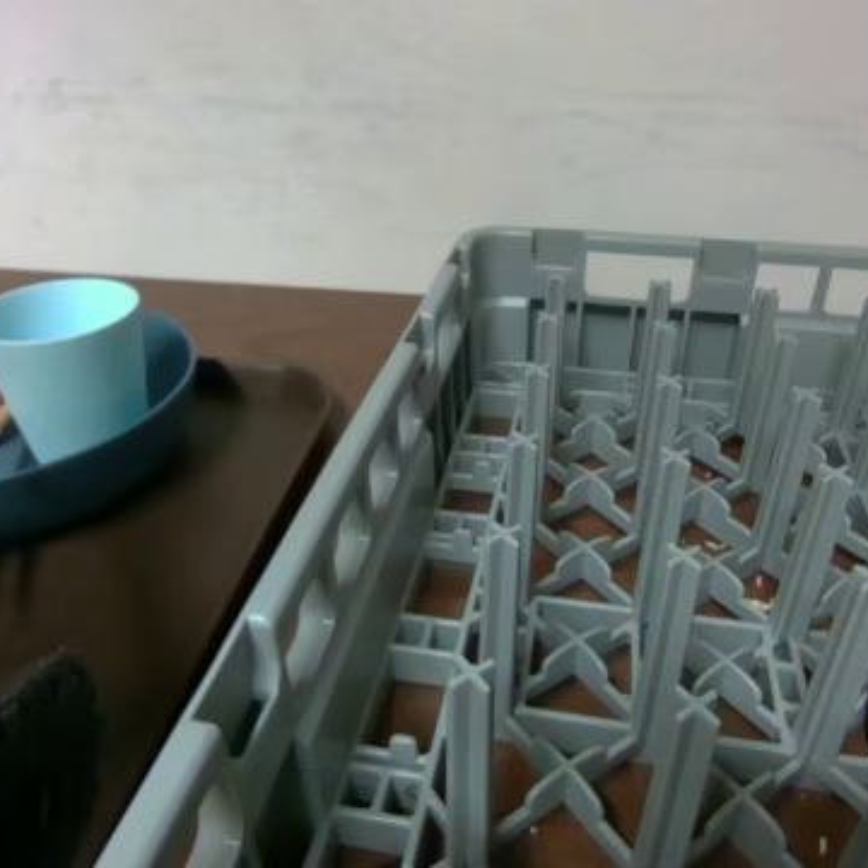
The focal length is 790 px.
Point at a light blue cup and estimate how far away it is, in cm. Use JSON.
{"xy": [63, 411], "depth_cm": 36.5}
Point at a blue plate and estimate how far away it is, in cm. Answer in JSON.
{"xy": [8, 497], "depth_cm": 33.6}
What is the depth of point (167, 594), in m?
0.334
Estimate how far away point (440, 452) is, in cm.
37.9
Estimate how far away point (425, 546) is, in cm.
34.5
